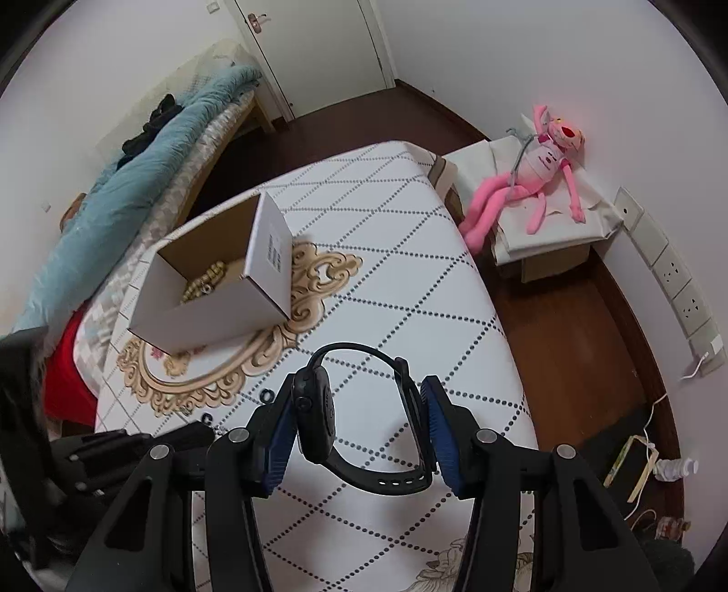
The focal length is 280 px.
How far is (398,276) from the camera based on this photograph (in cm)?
24.3

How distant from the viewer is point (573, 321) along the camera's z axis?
1.858 feet

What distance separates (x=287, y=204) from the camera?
0.354 meters

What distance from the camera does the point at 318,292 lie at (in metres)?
0.260

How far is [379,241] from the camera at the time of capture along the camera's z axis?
0.889 ft

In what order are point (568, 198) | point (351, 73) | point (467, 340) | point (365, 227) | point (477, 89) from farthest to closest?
point (351, 73), point (477, 89), point (568, 198), point (365, 227), point (467, 340)

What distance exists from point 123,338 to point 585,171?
3.330ft

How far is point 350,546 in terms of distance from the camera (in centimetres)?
14.3

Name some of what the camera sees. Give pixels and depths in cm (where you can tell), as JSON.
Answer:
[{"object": "black smartwatch", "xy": [319, 410], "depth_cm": 9.2}, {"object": "teal blanket", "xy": [137, 196], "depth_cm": 47.6}, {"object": "power strip", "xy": [678, 278]}, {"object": "pink plush toy", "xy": [542, 178], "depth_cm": 52.5}, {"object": "covered box", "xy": [546, 246], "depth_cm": 48.5}]

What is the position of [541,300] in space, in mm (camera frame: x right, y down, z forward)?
(465, -22, 622)

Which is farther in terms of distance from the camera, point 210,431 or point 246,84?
point 246,84

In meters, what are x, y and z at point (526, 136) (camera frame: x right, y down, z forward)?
(0.450, -0.473, 0.563)

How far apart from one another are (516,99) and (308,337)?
35.86 inches

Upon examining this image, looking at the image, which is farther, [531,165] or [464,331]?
[531,165]

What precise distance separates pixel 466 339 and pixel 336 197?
234mm

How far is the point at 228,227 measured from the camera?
0.924 ft

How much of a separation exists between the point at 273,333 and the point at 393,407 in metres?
0.130

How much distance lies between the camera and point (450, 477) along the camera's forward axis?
0.220ft
